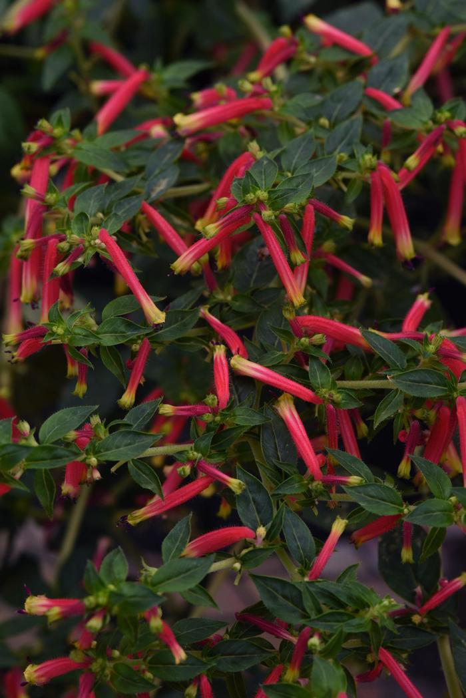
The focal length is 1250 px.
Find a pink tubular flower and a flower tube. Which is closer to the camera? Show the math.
Pink tubular flower: pixel (397, 215), depth ≈ 30.7 cm
Flower tube: pixel (131, 279), depth ≈ 27.9 cm
Depths: 27.9 < 30.7
Closer: flower tube
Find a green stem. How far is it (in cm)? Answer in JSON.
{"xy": [72, 529], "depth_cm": 41.8}
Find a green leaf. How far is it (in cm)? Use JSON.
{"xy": [181, 573], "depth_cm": 25.1}
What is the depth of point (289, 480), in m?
0.27
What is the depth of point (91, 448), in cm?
26.5
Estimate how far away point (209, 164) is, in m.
0.34
